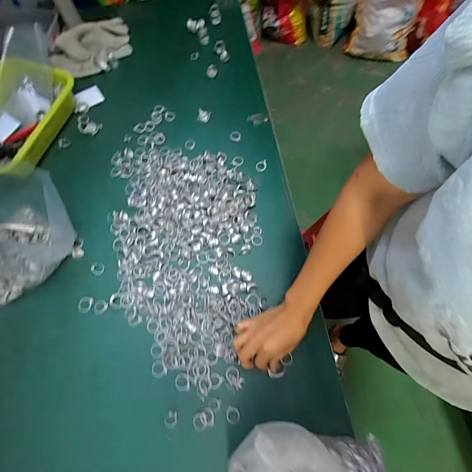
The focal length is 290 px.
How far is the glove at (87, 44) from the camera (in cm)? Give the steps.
Opposite edges: (50, 58), (130, 38)
Physical size ≈ 21.2 cm
Size in pixels = √((130 − 50)² + (58 − 38)²) = 82 px
Distance from the camera = focal length × physical size / size in pixels = 290 × 21.2 / 82 = 75.0 cm
